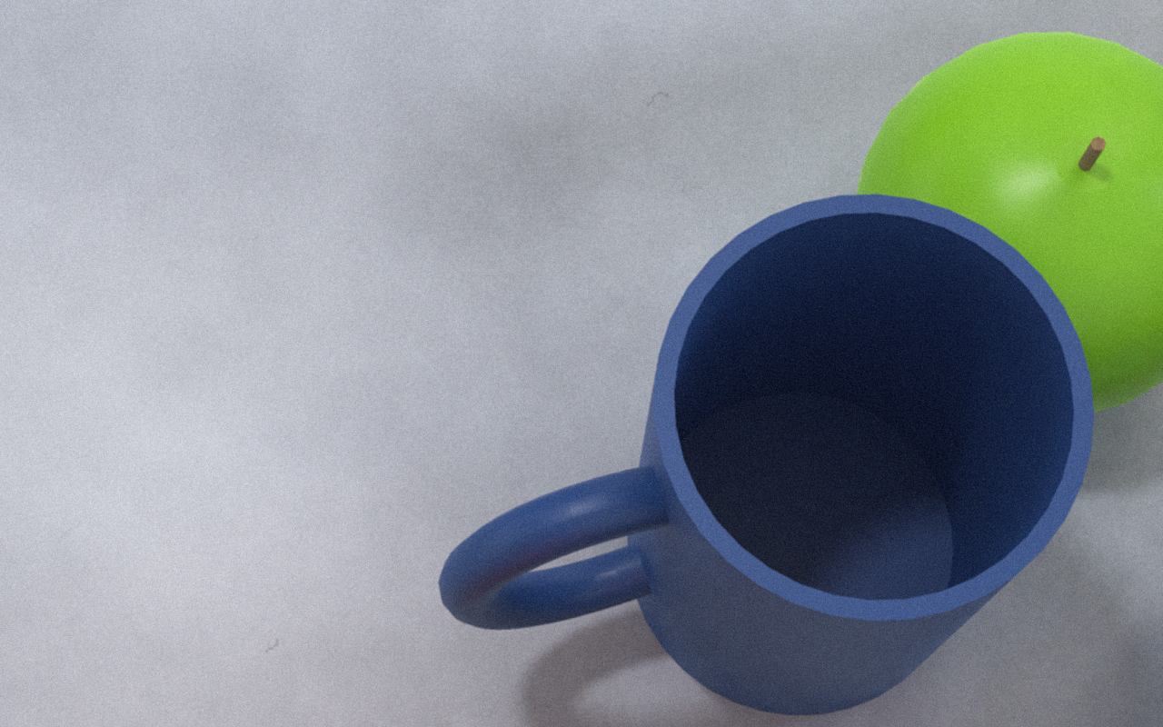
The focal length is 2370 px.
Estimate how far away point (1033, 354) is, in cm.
37.1
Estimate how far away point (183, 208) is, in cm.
47.7
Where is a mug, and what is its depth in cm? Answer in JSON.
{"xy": [822, 457], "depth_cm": 46.2}
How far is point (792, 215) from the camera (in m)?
0.361
